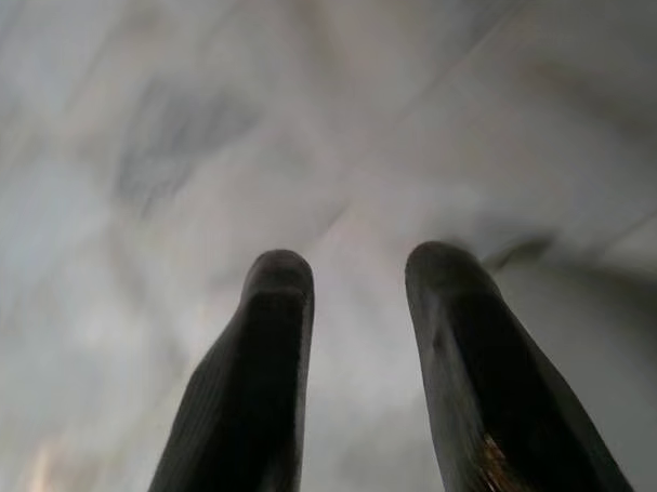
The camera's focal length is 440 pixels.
Comparing the surface at (369, 491) with the surface at (108, 45), the nearer to the camera is the surface at (369, 491).
Judging by eye, the surface at (161, 274) is 66 centimeters from the camera.
The scene depth at the surface at (333, 368) is 62 centimeters.
Measured from the camera, the surface at (105, 94) is 74 centimeters away.
Taking depth into account, the surface at (48, 180) and the surface at (105, 94) are 17 centimeters apart.
